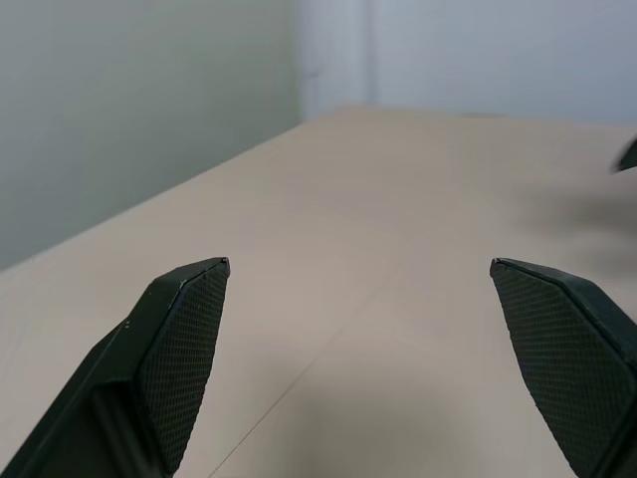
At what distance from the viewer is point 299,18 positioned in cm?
89.0

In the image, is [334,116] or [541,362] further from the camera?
[334,116]

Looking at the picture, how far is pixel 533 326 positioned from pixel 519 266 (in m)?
0.01

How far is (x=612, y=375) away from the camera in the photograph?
6.0 centimetres

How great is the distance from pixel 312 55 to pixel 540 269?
0.99 metres

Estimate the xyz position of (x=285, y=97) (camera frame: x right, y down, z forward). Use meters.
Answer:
(-0.081, -0.332, 0.912)

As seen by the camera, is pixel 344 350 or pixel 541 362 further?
pixel 344 350

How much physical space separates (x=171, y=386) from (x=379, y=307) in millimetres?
286

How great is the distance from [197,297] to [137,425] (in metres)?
0.03

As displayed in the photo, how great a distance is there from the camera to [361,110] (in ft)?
2.92

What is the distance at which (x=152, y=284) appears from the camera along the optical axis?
0.253 ft

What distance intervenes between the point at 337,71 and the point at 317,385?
2.753 ft

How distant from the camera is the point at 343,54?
918mm

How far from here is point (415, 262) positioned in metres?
0.39

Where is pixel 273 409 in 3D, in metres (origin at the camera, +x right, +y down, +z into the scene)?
(-0.032, 0.115, 0.267)

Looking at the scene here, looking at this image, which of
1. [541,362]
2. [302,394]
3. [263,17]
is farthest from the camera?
[263,17]

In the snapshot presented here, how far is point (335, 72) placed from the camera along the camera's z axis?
0.95 meters

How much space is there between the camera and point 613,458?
0.06m

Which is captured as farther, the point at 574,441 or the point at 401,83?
the point at 401,83

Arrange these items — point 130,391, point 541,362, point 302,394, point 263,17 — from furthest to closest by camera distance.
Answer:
point 263,17, point 302,394, point 541,362, point 130,391

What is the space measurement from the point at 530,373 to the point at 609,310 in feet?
0.08

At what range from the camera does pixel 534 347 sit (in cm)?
8.3

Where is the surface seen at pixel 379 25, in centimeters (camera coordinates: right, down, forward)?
(12.9, -46.7, 85.1)
